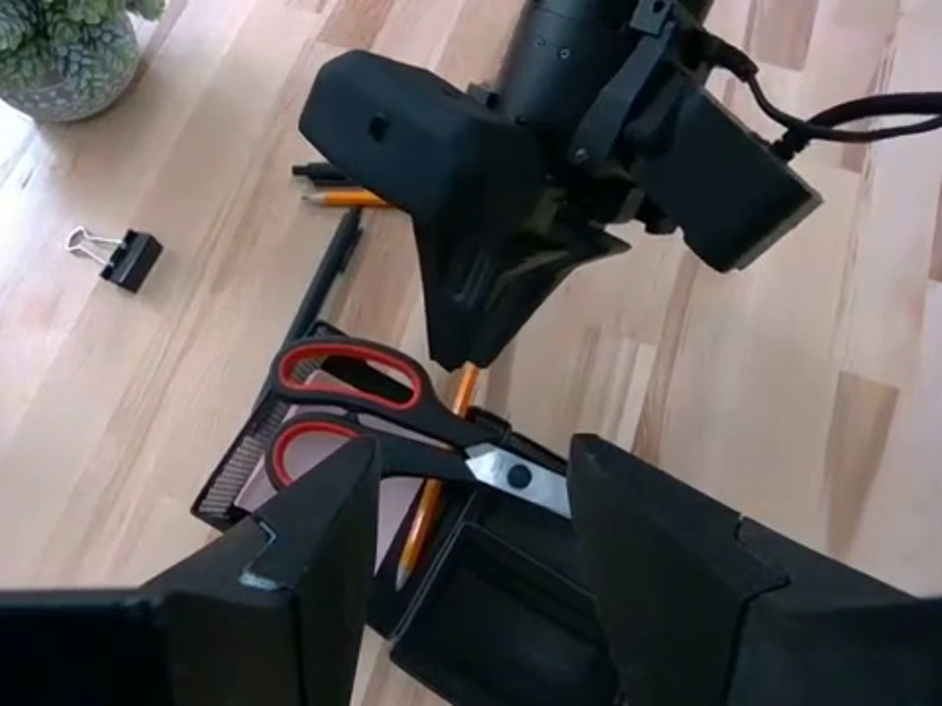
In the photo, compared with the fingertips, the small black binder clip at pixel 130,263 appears higher.
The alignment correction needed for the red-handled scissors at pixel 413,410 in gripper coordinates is 0.7 inches left and 2.4 inches down.
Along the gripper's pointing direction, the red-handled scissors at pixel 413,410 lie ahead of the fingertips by 6.2 inches.
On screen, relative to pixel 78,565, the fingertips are higher.
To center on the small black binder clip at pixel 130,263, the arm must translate left.
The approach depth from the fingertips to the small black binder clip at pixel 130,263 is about 9.9 inches.
